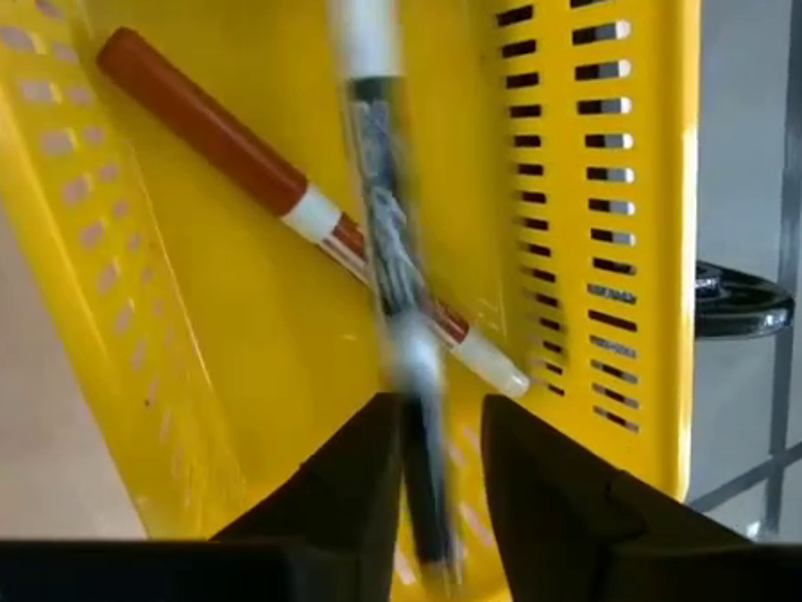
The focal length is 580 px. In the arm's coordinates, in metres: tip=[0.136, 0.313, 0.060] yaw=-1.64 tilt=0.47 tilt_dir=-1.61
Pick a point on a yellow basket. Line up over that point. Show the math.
Yellow basket: at (215, 321)
Where the gripper would land: (346, 340)
Error right in the image ≈ -0.032 m
Error up in the image ≈ 0.010 m
Image right, in the arm's axes = (cos(yaw), sin(yaw)) = (cos(-1.64), sin(-1.64)) = (-0.069, -0.998)
Image up, in the arm's axes = (-sin(yaw), cos(yaw)) = (0.998, -0.069)
Move = error right × image right + error up × image up = -0.032 × (-0.069, -0.998) + 0.010 × (0.998, -0.069) = (0.012, 0.031) m
New position = tip + move = (0.136, 0.313) + (0.012, 0.031) = (0.148, 0.344) m
Distance to move = √(0.012² + 0.031²) = 0.033 m
Lined up to begin with (within 0.02 m)? 0.033 ≥ 0.02, so no
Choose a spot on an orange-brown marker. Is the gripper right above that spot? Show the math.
Orange-brown marker: at (131, 60)
Where the gripper would land: (346, 340)
Error right in the image ≈ -0.043 m
Error up in the image ≈ 0.066 m
Image right, in the arm's axes = (cos(yaw), sin(yaw)) = (cos(-1.64), sin(-1.64)) = (-0.069, -0.998)
Image up, in the arm's axes = (-sin(yaw), cos(yaw)) = (0.998, -0.069)
Move = error right × image right + error up × image up = -0.043 × (-0.069, -0.998) + 0.066 × (0.998, -0.069) = (0.069, 0.038) m
New position = tip + move = (0.136, 0.313) + (0.069, 0.038) = (0.205, 0.351) m
Distance to move = √(0.069² + 0.038²) = 0.079 m
Lined up (within 0.02 m)? 0.079 ≥ 0.02, so no
